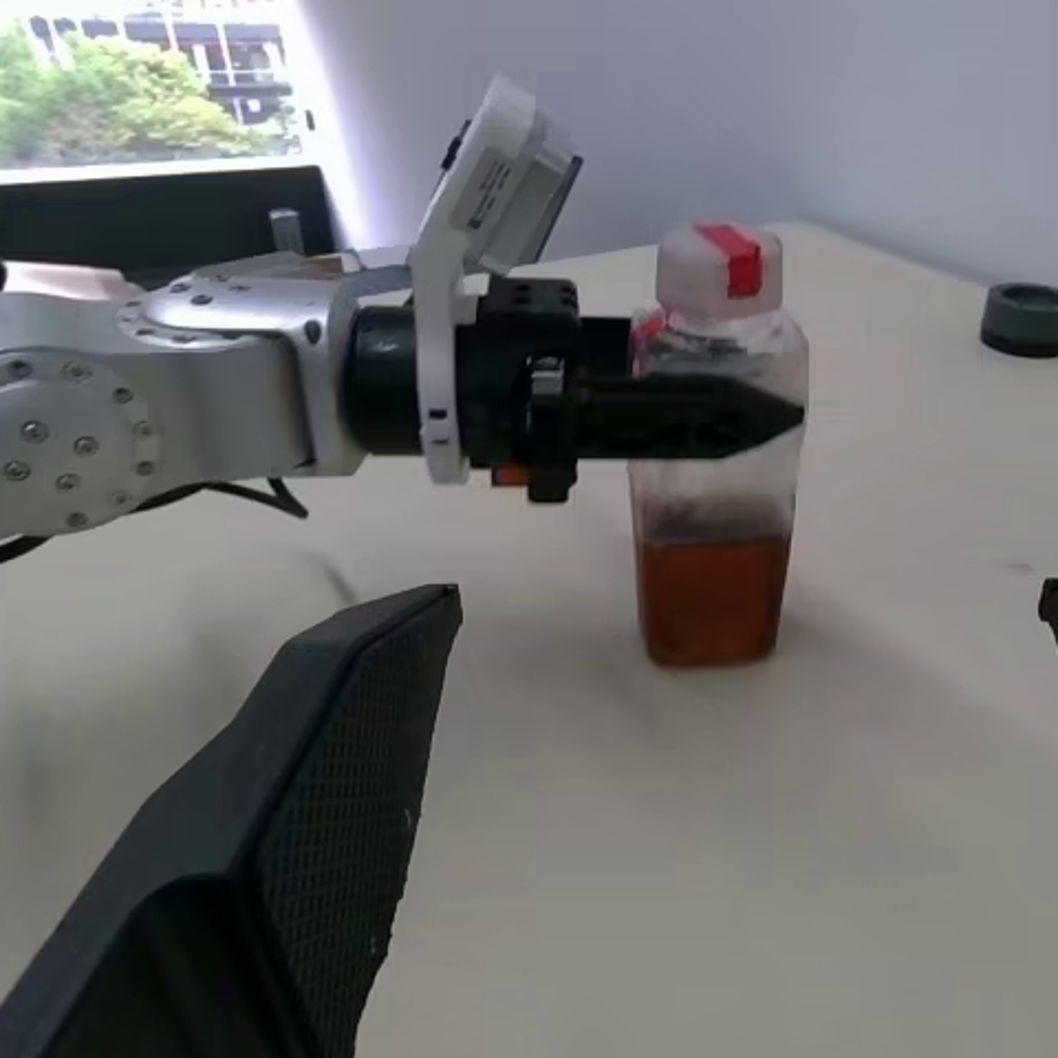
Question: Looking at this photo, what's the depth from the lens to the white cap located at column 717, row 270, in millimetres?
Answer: The camera is 270 millimetres from the white cap located at column 717, row 270.

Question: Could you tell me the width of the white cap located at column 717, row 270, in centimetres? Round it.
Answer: 4 centimetres or so.

